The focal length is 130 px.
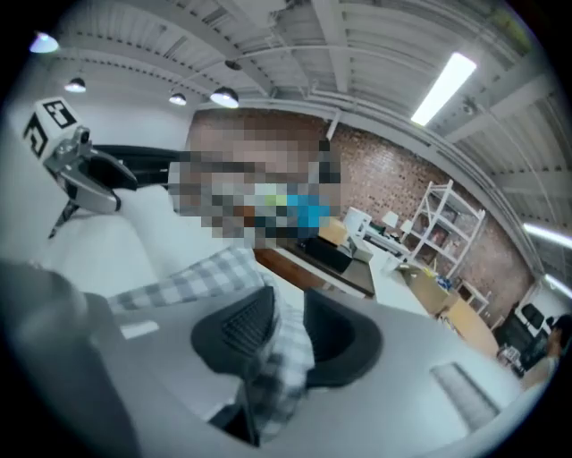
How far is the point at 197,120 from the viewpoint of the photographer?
161.73 inches

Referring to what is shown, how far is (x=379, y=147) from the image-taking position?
2.042 meters

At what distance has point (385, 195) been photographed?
2161mm

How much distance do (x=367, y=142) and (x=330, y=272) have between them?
8.846ft

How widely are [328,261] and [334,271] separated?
0.051m

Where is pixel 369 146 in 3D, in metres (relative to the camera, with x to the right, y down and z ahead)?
(1.548, -1.453, 2.116)

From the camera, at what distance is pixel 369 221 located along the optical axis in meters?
0.990

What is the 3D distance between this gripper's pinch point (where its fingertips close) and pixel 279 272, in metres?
1.531

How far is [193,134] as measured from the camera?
430.3 cm

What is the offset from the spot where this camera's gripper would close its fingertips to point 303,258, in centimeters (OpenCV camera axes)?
(7.8, 10.7, 48.3)

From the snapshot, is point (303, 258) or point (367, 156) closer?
point (303, 258)

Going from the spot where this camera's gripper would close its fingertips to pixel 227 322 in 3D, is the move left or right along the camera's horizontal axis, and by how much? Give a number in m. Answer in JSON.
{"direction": "left", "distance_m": 0.022}

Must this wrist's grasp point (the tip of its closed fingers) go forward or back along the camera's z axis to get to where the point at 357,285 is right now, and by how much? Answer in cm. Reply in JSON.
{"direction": "forward", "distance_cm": 40.4}

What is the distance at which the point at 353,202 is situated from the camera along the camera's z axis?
244.2cm

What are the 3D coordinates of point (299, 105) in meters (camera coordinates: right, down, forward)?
(0.267, -2.547, 2.357)

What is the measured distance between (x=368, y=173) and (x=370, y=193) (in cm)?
38.9

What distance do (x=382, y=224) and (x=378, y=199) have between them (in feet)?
1.593

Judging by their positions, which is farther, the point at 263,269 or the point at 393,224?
the point at 393,224

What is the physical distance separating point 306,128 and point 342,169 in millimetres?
1215

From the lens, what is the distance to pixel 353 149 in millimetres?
2258

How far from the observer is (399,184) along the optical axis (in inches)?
79.50

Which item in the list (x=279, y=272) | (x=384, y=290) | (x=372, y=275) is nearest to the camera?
(x=384, y=290)

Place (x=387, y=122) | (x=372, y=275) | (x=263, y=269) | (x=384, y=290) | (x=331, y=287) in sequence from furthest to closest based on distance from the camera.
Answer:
1. (x=387, y=122)
2. (x=331, y=287)
3. (x=372, y=275)
4. (x=384, y=290)
5. (x=263, y=269)

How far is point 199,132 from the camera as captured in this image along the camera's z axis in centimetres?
410.4

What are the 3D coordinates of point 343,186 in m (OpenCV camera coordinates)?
(1.093, -0.716, 2.471)

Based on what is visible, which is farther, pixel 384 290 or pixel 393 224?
pixel 393 224

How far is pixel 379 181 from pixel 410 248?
4.632 feet
